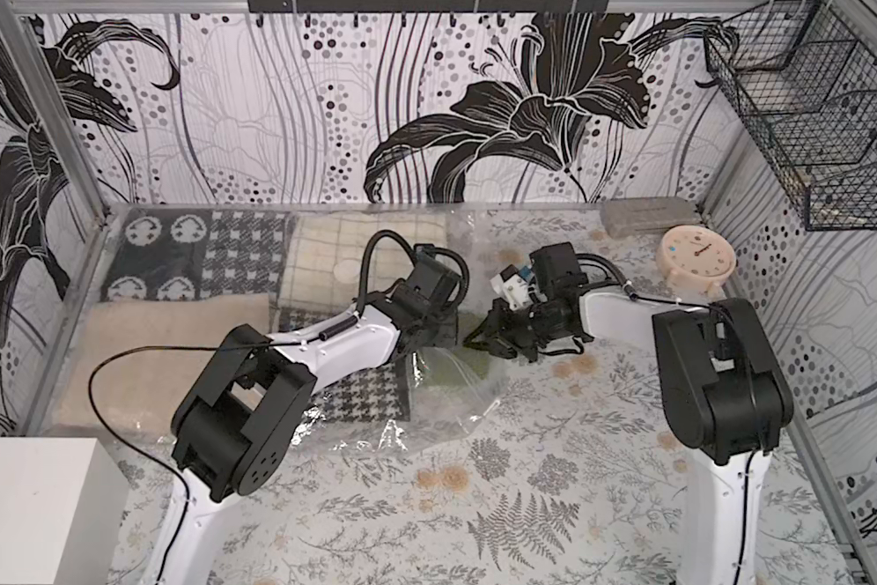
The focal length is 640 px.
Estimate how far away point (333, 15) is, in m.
0.982
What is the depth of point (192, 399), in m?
0.580
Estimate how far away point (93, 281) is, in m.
1.136
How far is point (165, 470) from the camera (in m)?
0.567
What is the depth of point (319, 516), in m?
0.869
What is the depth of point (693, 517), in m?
0.635
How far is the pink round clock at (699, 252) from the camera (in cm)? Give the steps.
True size ≈ 12.8 cm
Edges: (662, 252), (736, 252)
Size in the image = 736 - 662 = 74 px
Distance from the camera = focal length · true size / size in the image = 640 · 12.8 / 74 = 110.7 cm
